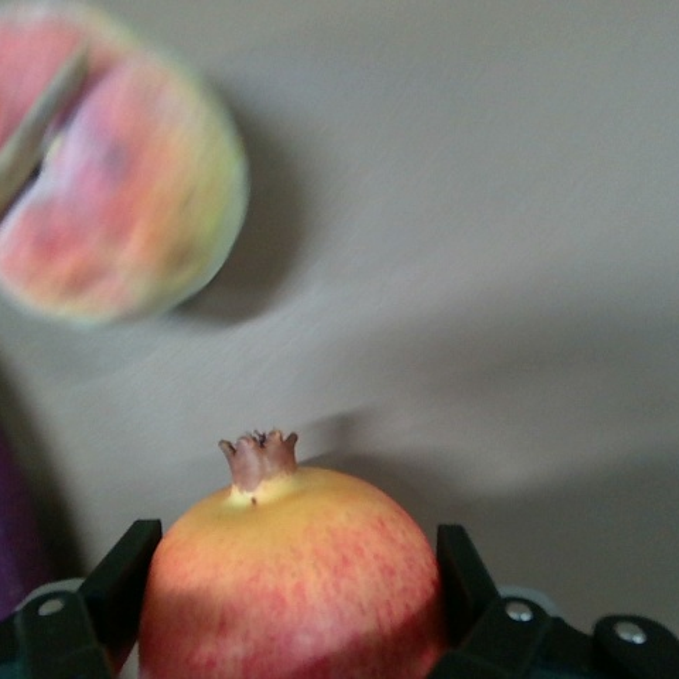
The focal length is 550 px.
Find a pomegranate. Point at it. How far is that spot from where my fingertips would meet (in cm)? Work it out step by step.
Where the fingertips would meet: at (304, 541), depth: about 16.4 cm
Pomegranate: at (297, 573), depth: about 11.4 cm
Forward = object depth - fingertip depth = 11.4 - 16.4 = -5.0 cm
Right of the fingertips: about 0.2 cm
Down from the fingertips: about -1.1 cm
Total distance = sqrt(forward^2 + right^2 + down^2) = sqrt((-5.0)^2 + 0.2^2 + (-1.1)^2) = 5.1 cm
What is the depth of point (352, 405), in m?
0.18
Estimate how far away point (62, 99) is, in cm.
11.7
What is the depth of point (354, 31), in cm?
17.3
